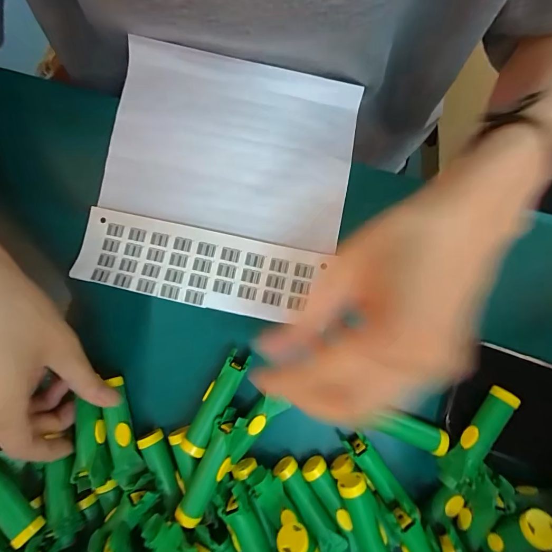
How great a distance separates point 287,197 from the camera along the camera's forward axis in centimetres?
28.5

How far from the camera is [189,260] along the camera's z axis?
0.877ft

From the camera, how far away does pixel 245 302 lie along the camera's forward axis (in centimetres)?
26.3

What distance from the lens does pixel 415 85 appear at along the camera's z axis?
1.046ft

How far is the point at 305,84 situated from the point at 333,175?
0.090m

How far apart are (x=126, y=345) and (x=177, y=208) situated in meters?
0.123

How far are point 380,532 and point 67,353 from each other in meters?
0.252

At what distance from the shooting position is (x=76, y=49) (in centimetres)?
29.7

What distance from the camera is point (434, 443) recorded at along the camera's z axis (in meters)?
0.256

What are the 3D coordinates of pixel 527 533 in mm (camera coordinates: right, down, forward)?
(154, 158, 205)

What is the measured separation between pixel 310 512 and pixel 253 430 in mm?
75

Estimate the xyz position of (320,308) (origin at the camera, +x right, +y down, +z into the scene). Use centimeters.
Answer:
(3.4, 2.5, 25.3)

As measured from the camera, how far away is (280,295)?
261 millimetres

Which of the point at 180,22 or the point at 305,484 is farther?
the point at 305,484

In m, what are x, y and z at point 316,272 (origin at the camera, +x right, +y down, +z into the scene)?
(0.031, -0.003, 0.257)

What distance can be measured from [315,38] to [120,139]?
183 millimetres

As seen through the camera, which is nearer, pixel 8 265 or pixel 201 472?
pixel 8 265

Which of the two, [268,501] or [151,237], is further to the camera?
[151,237]

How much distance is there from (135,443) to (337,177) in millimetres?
273

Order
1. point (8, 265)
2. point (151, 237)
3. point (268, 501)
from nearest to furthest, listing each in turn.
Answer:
point (8, 265)
point (268, 501)
point (151, 237)

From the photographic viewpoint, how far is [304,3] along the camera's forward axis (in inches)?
7.76

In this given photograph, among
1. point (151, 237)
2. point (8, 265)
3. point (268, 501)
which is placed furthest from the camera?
point (151, 237)

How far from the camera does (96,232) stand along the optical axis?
0.911ft
